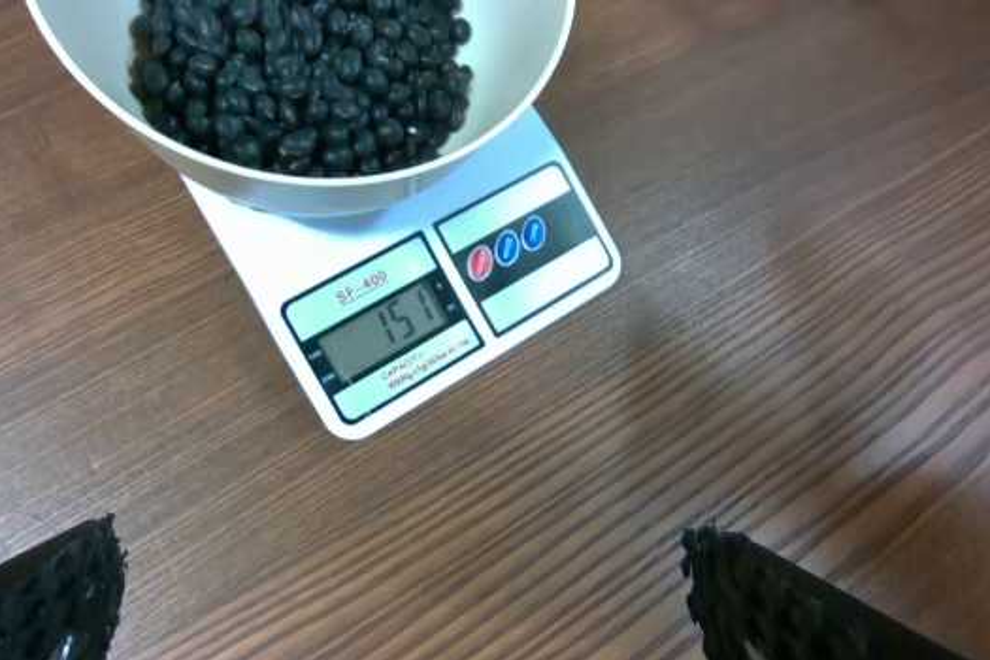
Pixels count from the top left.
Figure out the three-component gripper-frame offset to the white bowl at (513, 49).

Right by 3.5 centimetres, up by 7.0 centimetres, forward by 18.5 centimetres

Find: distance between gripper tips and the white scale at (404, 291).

16.8 centimetres

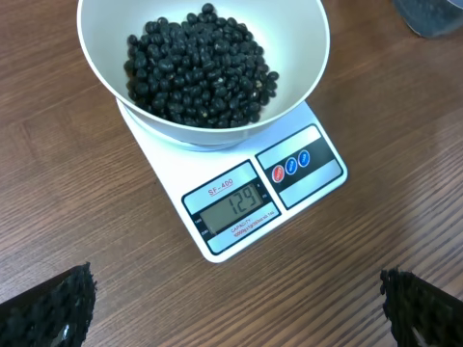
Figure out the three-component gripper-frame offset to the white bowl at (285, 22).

Right by 3.2 centimetres, up by 7.2 centimetres, forward by 21.8 centimetres

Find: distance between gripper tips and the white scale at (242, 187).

17.2 centimetres

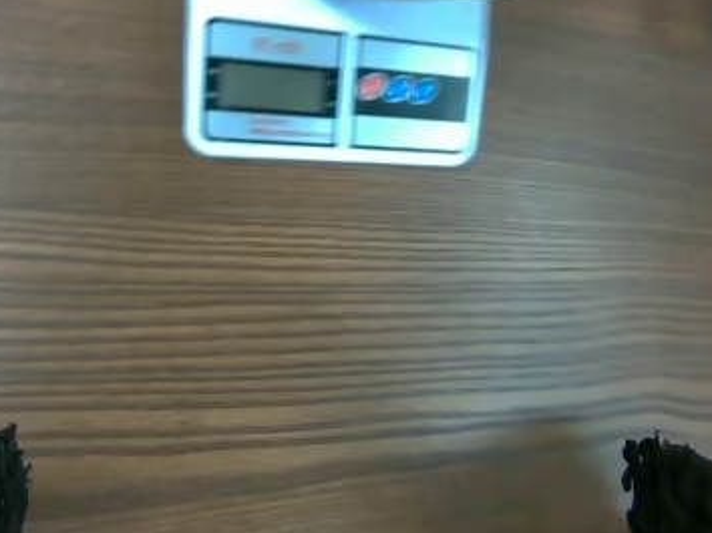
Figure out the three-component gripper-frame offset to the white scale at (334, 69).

Left by 0.4 centimetres, up by 0.7 centimetres, forward by 25.1 centimetres

